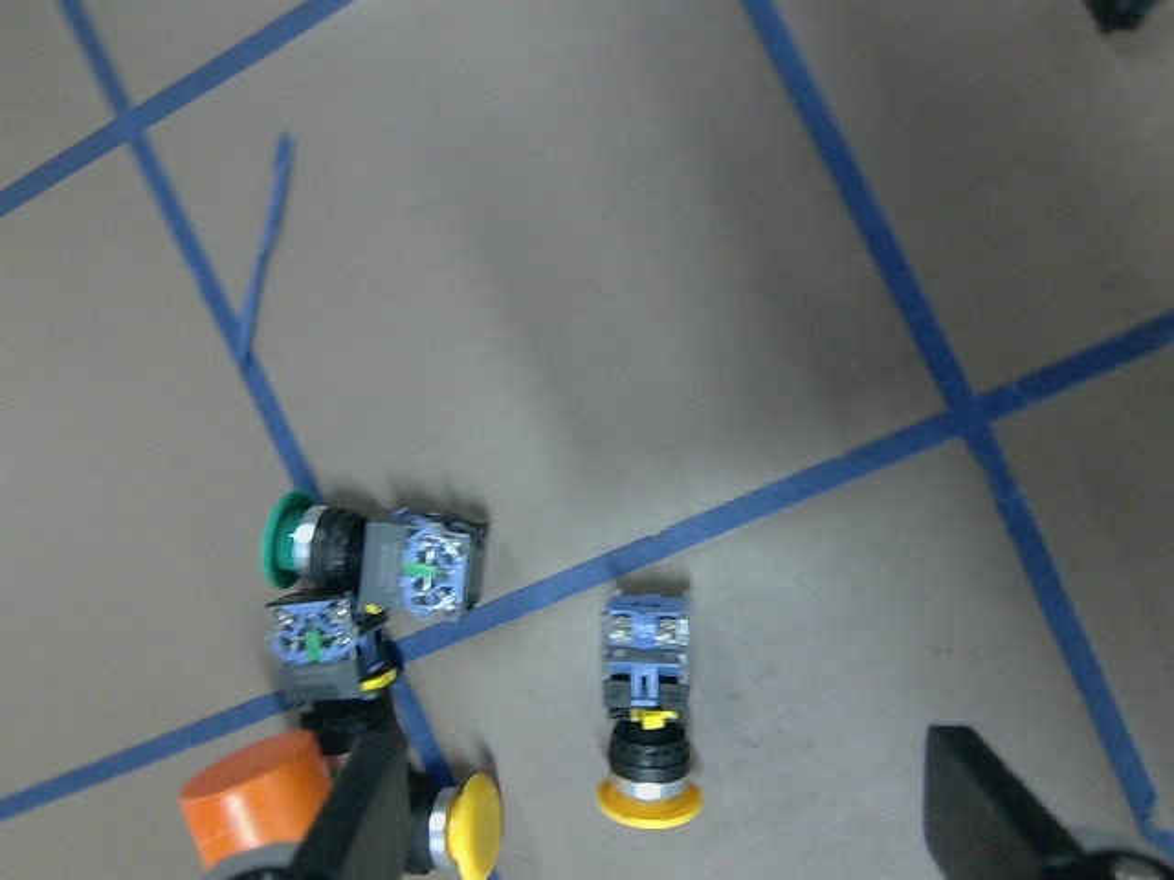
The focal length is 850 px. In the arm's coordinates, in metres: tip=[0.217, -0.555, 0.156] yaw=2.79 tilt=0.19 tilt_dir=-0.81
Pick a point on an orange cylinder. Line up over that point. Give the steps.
Orange cylinder: at (259, 798)
Where the gripper would land: (702, 581)
Gap right in the picture ≈ -0.143 m
Gap up in the picture ≈ -0.061 m
Picture right, in the arm's axes = (cos(yaw), sin(yaw)) = (cos(2.79), sin(2.79)) = (-0.939, 0.344)
Picture up, in the arm's axes = (-sin(yaw), cos(yaw)) = (-0.344, -0.939)
Move = gap right * picture right + gap up * picture up = -0.143 * (-0.939, 0.344) + (-0.061) * (-0.344, -0.939) = (0.155, 0.008) m
Goal = tip + move = (0.217, -0.555) + (0.155, 0.008) = (0.372, -0.547) m
Length of the move = sqrt(0.155^2 + 0.008^2) = 0.155 m
Lined up already (within 0.02 m)? 0.155 >= 0.02, so no
